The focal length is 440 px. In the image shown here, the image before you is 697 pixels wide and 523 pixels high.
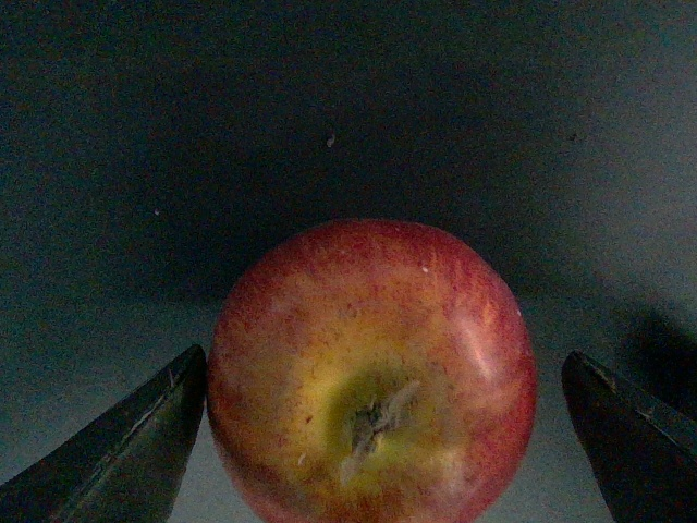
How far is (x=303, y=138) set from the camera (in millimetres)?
131

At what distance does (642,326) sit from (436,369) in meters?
0.101

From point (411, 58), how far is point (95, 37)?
0.310ft

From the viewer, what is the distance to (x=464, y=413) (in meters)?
0.072

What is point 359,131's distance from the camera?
13.2cm

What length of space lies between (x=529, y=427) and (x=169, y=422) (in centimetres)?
6.8

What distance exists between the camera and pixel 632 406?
78mm

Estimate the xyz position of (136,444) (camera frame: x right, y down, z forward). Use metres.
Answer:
(-0.035, 0.029, 0.071)

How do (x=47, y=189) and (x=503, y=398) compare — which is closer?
(x=503, y=398)

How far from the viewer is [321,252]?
0.077 metres

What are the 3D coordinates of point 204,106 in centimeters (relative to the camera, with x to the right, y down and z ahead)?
(-4.3, -4.8, 13.0)

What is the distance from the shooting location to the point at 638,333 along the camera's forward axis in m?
0.136

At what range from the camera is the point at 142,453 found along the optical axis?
7.3 cm

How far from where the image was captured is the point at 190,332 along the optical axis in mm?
131

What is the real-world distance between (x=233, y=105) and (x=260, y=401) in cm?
9.3

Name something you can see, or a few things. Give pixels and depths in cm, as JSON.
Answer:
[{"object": "red apple", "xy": [369, 371], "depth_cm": 7.1}]

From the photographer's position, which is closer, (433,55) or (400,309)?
(400,309)

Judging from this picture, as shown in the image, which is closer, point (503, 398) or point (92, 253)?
point (503, 398)
